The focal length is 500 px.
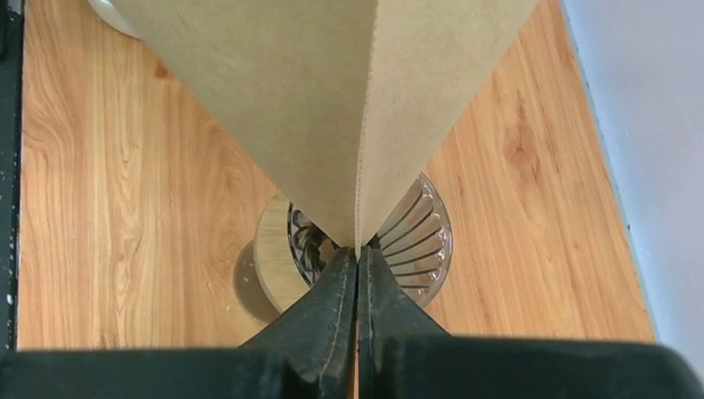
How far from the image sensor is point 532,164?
0.646m

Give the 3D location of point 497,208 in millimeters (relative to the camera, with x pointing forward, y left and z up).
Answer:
(601, -177, -11)

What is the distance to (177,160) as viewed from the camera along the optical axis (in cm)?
46.6

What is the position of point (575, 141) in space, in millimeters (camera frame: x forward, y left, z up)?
(692, -314, 81)

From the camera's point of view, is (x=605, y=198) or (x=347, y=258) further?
(x=605, y=198)

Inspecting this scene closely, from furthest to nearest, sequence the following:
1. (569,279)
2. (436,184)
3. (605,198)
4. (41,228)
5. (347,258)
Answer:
(605,198) > (569,279) > (436,184) > (41,228) > (347,258)

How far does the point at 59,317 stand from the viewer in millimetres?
392

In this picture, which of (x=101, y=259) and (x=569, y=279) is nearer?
(x=101, y=259)

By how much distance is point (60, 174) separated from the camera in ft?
1.387

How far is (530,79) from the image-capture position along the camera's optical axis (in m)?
0.693

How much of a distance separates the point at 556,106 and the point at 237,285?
20.06 inches

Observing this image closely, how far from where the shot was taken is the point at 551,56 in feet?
2.384

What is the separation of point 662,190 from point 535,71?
235mm

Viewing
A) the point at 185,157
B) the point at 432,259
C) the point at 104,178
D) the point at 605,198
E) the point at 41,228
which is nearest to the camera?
the point at 432,259

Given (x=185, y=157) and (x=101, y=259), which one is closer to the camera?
(x=101, y=259)

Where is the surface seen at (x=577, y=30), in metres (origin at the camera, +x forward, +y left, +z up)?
(0.769, -0.353, 0.264)

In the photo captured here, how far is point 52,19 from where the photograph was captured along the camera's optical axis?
45.8 centimetres

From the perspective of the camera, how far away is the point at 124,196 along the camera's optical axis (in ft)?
1.438

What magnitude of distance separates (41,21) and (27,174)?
14.8 centimetres

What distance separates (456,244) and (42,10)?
0.473 meters

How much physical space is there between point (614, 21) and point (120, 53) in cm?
65.9

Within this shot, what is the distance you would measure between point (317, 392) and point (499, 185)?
0.598 m

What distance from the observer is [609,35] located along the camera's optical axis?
0.721 m
